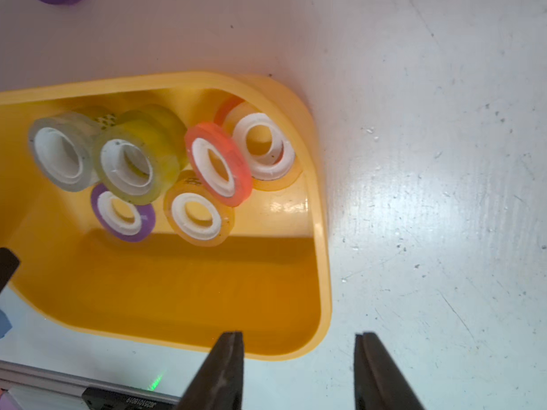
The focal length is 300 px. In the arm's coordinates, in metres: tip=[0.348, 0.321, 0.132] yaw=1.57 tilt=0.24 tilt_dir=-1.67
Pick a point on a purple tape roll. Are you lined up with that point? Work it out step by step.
Purple tape roll: pixel (136, 230)
Going straight down, the gripper lands at: (352, 184)
Error right in the picture: about -0.173 m
Error up in the picture: about -0.053 m
Picture right, in the arm's axes = (cos(yaw), sin(yaw)) = (cos(1.57), sin(1.57)) = (0.001, 1.000)
Picture up, in the arm's axes = (-sin(yaw), cos(yaw)) = (-1.000, 0.001)
Move = error right * picture right + error up * picture up = -0.173 * (0.001, 1.000) + (-0.053) * (-1.000, 0.001) = (0.053, -0.173) m
Goal = tip + move = (0.348, 0.321) + (0.053, -0.173) = (0.401, 0.148) m
Length of the move = sqrt(0.053^2 + (-0.173)^2) = 0.181 m
Lined up (within 0.02 m)? 0.181 >= 0.02, so no
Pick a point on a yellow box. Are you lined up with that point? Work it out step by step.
Yellow box: pixel (160, 291)
Going straight down, the gripper lands at: (352, 184)
Error right in the picture: about -0.150 m
Error up in the picture: about -0.096 m
Picture right, in the arm's axes = (cos(yaw), sin(yaw)) = (cos(1.57), sin(1.57)) = (0.001, 1.000)
Picture up, in the arm's axes = (-sin(yaw), cos(yaw)) = (-1.000, 0.001)
Move = error right * picture right + error up * picture up = -0.150 * (0.001, 1.000) + (-0.096) * (-1.000, 0.001) = (0.096, -0.150) m
Goal = tip + move = (0.348, 0.321) + (0.096, -0.150) = (0.444, 0.171) m
Length of the move = sqrt(0.096^2 + (-0.150)^2) = 0.178 m
Lined up (within 0.02 m)? 0.178 >= 0.02, so no
